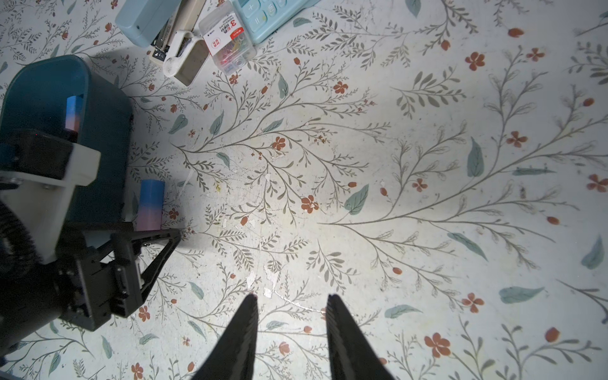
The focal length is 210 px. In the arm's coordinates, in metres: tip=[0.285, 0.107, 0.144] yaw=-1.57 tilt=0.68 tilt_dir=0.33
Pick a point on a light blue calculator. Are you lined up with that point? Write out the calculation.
Light blue calculator: at (264, 15)
Going straight down, the gripper lands at: (327, 261)
Error right in the image ≈ -0.067 m
Error up in the image ≈ 0.266 m
Image right, in the arm's axes = (cos(yaw), sin(yaw)) = (cos(-1.57), sin(-1.57)) = (0.001, -1.000)
Image up, in the arm's axes = (-sin(yaw), cos(yaw)) = (1.000, 0.001)
Move = error right * image right + error up * image up = -0.067 * (0.001, -1.000) + 0.266 * (1.000, 0.001) = (0.266, 0.067) m
New position = tip + move = (0.285, 0.107) + (0.266, 0.067) = (0.551, 0.174) m
Distance to move = sqrt(0.266^2 + 0.067^2) = 0.274 m
Lined up (within 0.02 m)? 0.274 >= 0.02, so no
